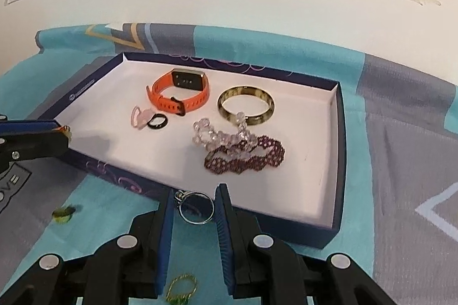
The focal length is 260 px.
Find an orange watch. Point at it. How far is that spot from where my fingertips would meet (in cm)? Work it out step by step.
Where the fingertips would meet: at (194, 201), depth: about 12.9 cm
Orange watch: at (187, 79), depth: about 30.3 cm
Ahead = object depth - fingertip depth = 30.3 - 12.9 = 17.4 cm
Right of the fingertips: about -0.8 cm
Down from the fingertips: about -9.8 cm
Straight-line distance = sqrt(ahead^2 + right^2 + down^2) = sqrt(17.4^2 + (-0.8)^2 + (-9.8)^2) = 20.0 cm
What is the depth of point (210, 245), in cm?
16.7
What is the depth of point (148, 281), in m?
0.066
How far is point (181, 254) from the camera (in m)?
0.164
